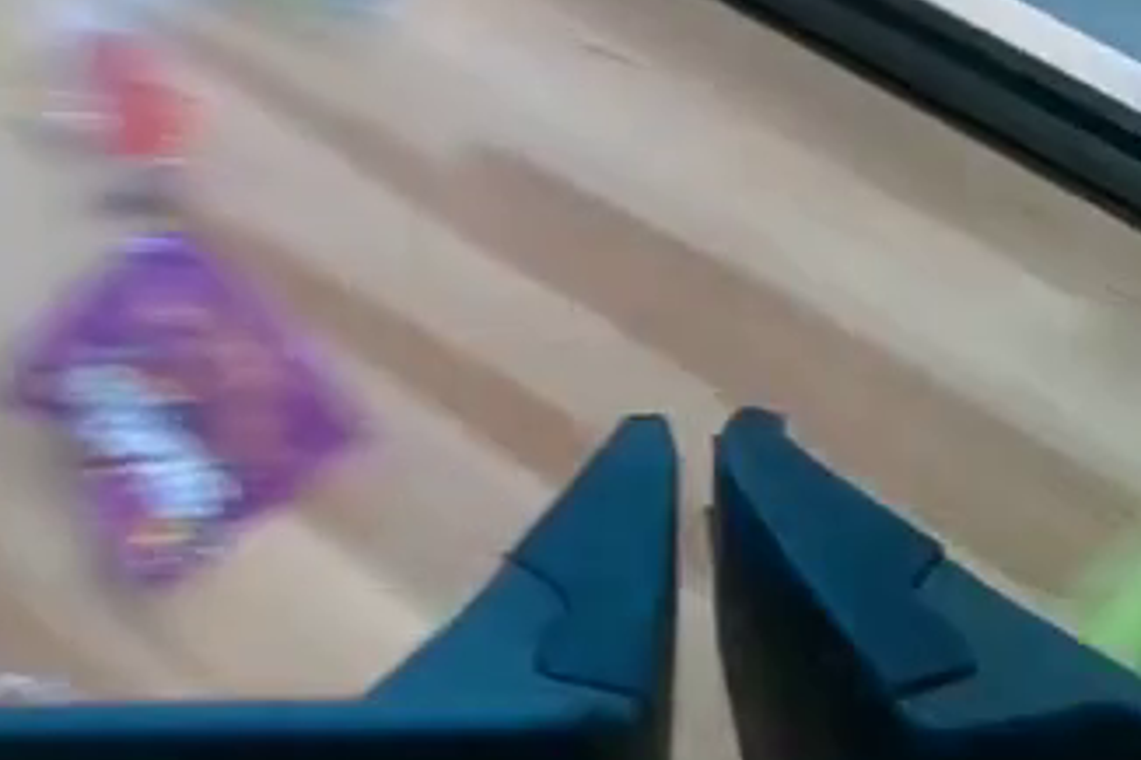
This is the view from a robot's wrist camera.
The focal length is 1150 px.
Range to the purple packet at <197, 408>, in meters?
0.309

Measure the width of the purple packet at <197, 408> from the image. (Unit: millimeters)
65

